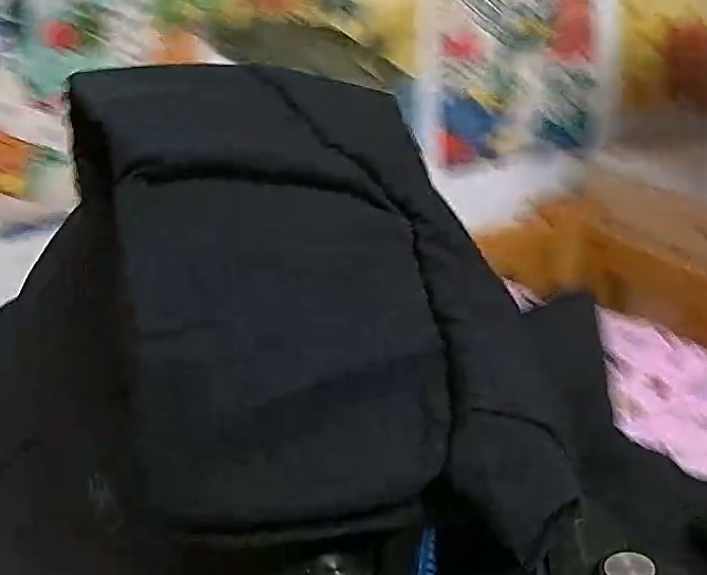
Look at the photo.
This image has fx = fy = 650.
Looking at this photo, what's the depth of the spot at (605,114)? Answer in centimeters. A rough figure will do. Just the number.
82
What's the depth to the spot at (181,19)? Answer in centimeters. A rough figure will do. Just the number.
62
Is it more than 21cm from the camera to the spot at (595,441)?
yep
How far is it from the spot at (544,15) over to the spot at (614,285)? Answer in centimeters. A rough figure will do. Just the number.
37
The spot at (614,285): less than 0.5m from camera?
nope
